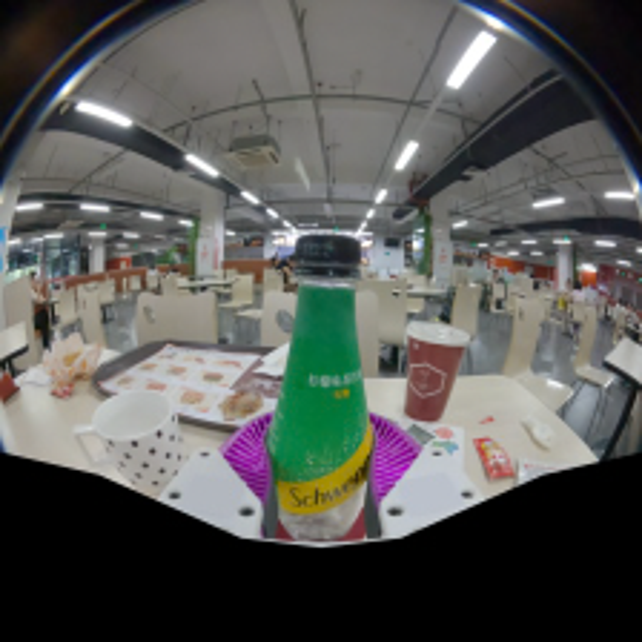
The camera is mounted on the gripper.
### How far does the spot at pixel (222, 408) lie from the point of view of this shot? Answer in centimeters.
It's about 31.9 cm away.

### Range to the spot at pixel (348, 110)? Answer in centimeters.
Roughly 285.0 cm from the viewpoint.

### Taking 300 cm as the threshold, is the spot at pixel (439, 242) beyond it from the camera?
Yes

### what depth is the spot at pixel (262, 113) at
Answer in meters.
The depth is 2.978 m.

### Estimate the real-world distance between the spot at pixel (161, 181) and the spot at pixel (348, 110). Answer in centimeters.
Looks like 467.1 cm.

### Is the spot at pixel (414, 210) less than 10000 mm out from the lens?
Yes

